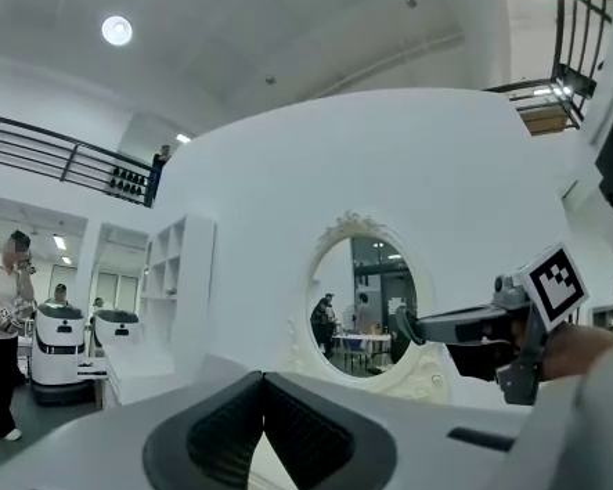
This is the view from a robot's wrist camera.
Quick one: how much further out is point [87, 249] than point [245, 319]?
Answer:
Approx. 735 millimeters
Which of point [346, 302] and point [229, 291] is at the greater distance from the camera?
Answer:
Point [229, 291]
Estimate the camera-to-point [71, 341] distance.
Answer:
Approx. 1087 millimeters
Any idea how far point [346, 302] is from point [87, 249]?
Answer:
Approx. 3203 millimeters
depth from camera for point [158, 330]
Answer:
Approx. 1381 millimeters
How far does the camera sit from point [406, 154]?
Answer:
Approx. 895 millimeters
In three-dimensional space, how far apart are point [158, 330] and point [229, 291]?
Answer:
Approx. 866 millimeters
